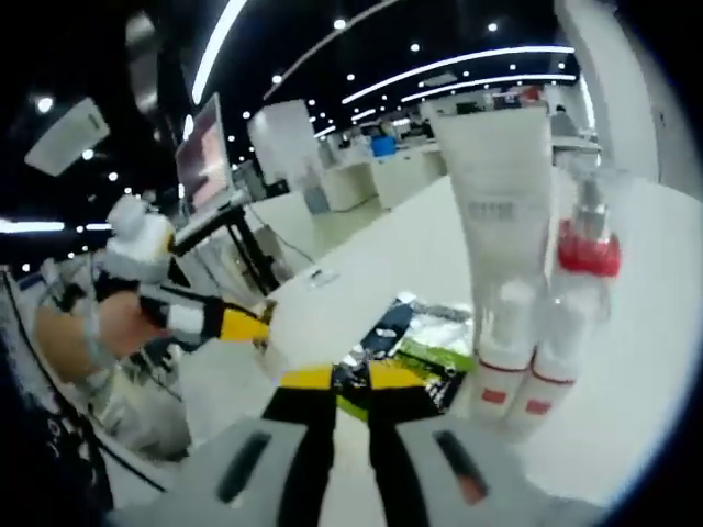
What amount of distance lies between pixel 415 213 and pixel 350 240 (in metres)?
0.18

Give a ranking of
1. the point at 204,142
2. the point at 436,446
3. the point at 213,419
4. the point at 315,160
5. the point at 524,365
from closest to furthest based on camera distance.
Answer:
1. the point at 436,446
2. the point at 524,365
3. the point at 213,419
4. the point at 204,142
5. the point at 315,160

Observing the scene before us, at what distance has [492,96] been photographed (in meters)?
2.95

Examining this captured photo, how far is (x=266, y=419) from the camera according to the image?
61 millimetres

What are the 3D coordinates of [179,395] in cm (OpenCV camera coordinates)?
(-25.5, 19.7, 22.4)

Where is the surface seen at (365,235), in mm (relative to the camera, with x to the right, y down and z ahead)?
(29, -61, 514)

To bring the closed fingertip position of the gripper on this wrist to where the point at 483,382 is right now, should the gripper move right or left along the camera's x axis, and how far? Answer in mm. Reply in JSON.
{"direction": "right", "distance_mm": 59}

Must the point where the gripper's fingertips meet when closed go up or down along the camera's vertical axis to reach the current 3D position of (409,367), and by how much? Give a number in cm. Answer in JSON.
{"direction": "down", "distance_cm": 4.0}

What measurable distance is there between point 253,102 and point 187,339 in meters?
4.88

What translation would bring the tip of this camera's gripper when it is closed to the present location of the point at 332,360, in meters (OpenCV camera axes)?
(-0.033, 0.050, 0.103)

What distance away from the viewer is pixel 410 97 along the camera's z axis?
3972mm

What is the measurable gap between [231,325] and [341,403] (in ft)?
0.42

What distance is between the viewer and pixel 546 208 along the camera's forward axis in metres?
0.07

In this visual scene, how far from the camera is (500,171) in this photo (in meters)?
0.08

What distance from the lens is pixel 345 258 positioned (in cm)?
44.4

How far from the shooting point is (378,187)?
2.92 meters

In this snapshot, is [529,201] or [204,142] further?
[204,142]

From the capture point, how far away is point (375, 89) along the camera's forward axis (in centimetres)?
403.7

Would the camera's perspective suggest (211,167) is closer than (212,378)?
No

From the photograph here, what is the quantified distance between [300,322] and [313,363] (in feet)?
0.28

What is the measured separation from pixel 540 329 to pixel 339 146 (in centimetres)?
495.6

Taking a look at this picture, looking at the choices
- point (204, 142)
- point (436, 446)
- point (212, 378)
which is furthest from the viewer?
point (204, 142)

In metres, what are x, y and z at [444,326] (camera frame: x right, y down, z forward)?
(0.094, 0.066, 0.217)

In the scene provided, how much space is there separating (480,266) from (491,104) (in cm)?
516.8

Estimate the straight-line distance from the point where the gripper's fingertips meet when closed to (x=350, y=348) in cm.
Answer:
11.8

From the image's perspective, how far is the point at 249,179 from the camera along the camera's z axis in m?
4.25
